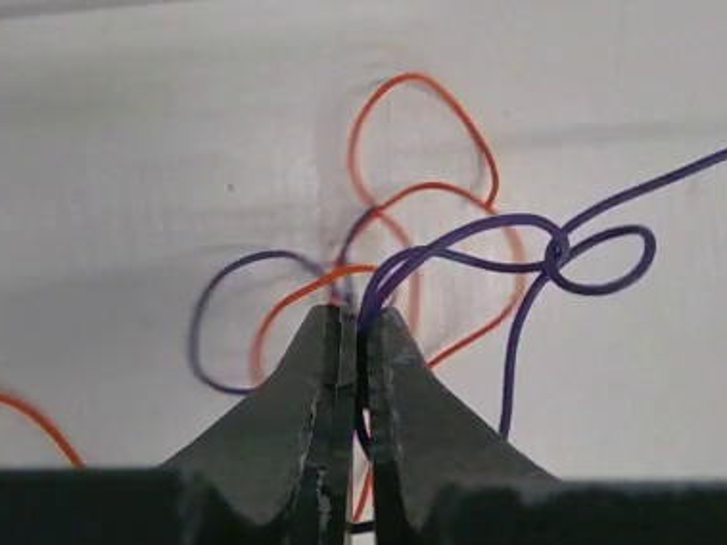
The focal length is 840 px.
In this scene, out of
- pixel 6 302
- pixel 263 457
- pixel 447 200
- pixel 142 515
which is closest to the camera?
pixel 142 515

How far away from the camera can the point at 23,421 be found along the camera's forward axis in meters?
0.22

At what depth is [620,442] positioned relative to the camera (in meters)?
0.25

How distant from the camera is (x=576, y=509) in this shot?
0.110ft

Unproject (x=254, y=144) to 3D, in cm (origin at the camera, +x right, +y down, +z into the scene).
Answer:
(-3.0, -3.5, 22.5)

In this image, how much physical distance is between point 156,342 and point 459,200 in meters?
0.09

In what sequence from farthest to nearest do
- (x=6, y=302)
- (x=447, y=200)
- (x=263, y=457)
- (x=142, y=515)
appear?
(x=447, y=200), (x=6, y=302), (x=263, y=457), (x=142, y=515)

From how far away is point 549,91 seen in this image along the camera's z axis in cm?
24.2

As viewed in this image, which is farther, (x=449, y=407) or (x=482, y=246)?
(x=482, y=246)

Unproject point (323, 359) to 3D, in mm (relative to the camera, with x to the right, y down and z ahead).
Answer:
(-5, 12, 114)

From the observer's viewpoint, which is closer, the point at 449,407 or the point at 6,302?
the point at 449,407

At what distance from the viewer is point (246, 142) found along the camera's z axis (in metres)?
0.23

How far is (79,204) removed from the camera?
0.22m

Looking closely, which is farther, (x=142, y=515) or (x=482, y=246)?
(x=482, y=246)

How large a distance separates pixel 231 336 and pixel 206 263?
0.02 meters

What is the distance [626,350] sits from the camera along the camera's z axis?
0.830ft

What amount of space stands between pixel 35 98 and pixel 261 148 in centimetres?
5.9

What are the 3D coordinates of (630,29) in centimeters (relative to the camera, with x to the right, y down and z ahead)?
(8.1, -7.4, 24.7)

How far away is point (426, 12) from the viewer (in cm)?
23.3

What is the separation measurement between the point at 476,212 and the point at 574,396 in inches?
2.48

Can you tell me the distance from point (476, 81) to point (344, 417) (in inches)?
6.37

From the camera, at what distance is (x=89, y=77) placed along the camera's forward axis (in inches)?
8.47

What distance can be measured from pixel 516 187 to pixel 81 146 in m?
0.12
